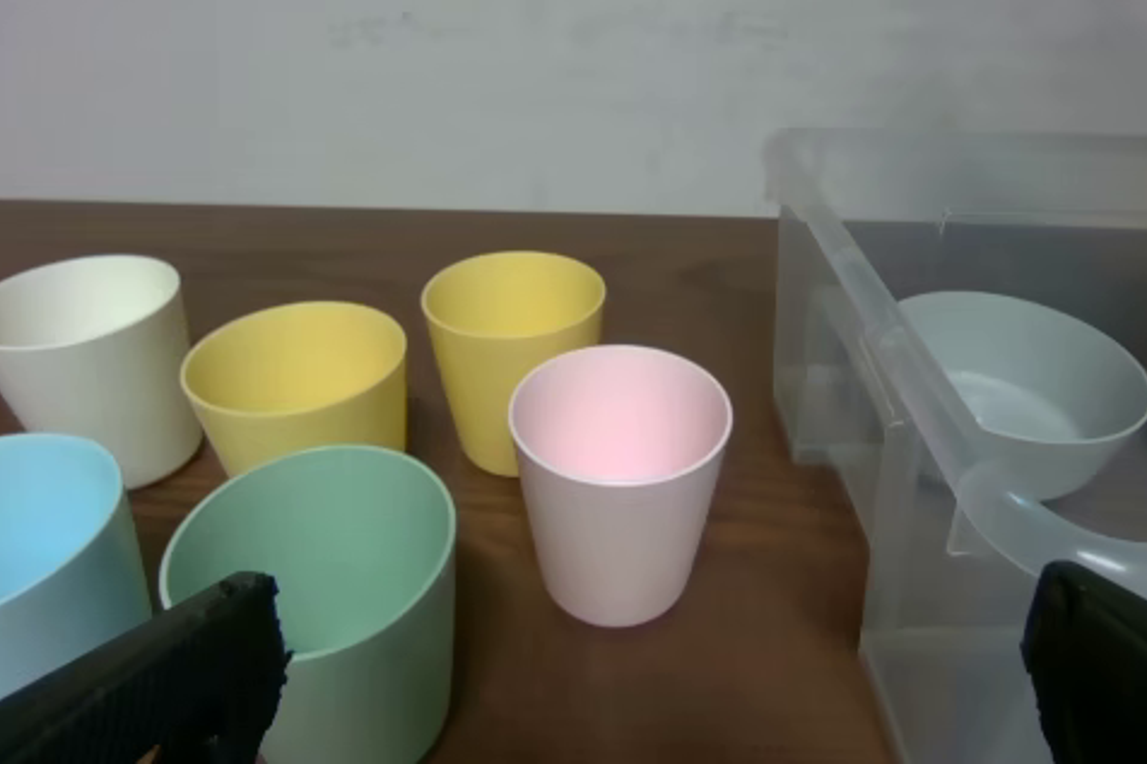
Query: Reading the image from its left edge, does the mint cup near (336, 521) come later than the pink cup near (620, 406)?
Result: No
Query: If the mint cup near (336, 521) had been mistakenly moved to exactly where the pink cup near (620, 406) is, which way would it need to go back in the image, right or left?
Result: Left
